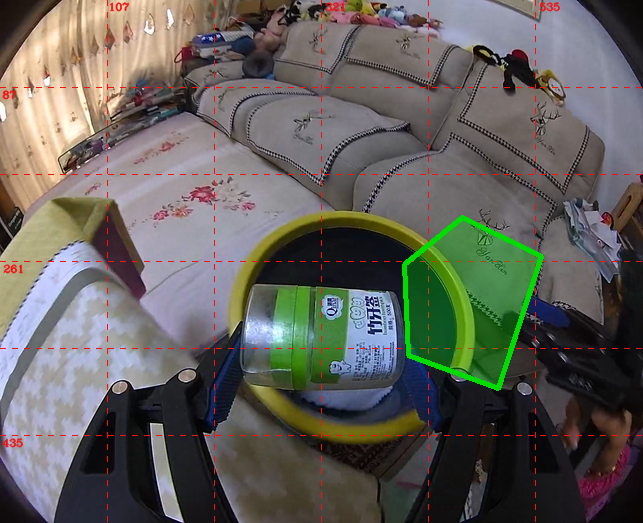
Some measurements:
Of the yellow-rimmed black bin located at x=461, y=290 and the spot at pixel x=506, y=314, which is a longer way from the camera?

The yellow-rimmed black bin located at x=461, y=290.

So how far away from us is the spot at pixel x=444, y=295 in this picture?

9.8 inches.

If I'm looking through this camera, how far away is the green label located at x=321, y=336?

3.7 inches.

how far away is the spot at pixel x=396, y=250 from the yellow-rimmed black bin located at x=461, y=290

3.6 inches.

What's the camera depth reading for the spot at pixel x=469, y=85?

30.4 inches.

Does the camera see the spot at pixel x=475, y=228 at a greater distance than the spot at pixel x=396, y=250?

Yes.

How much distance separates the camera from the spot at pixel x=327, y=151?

32.1 inches.

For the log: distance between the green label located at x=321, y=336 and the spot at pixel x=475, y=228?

27.7 inches.

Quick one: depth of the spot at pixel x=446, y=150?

36.7 inches.

